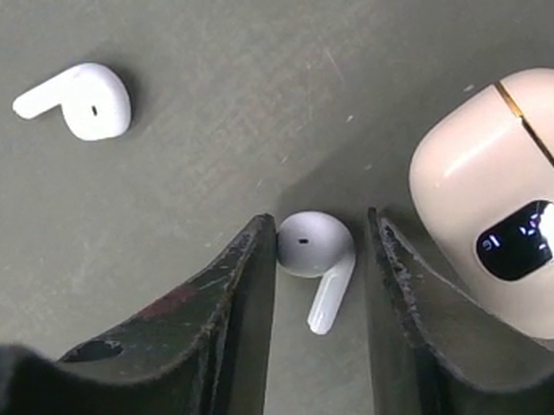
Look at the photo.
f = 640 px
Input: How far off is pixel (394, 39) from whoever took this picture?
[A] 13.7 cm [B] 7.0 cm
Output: [A] 13.7 cm
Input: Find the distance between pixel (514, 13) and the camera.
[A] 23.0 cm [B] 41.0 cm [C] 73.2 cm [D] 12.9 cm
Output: [D] 12.9 cm
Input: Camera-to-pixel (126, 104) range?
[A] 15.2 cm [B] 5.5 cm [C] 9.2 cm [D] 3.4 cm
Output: [A] 15.2 cm
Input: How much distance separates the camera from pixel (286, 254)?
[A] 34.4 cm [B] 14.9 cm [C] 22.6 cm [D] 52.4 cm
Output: [B] 14.9 cm
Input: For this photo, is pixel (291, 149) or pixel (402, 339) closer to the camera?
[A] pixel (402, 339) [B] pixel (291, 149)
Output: [A] pixel (402, 339)
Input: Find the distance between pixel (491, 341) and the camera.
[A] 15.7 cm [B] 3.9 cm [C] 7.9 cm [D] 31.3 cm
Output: [C] 7.9 cm
